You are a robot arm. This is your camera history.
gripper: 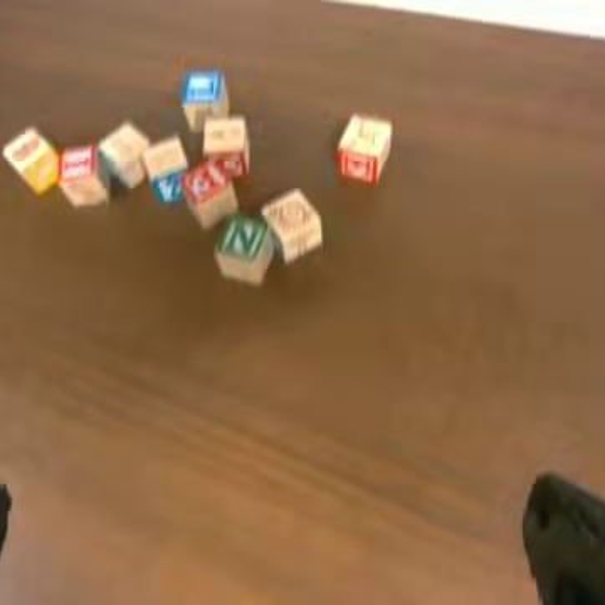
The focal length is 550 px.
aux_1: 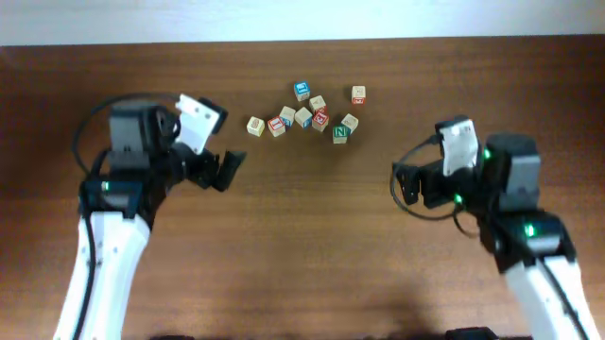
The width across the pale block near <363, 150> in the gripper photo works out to 3.5 centimetres.
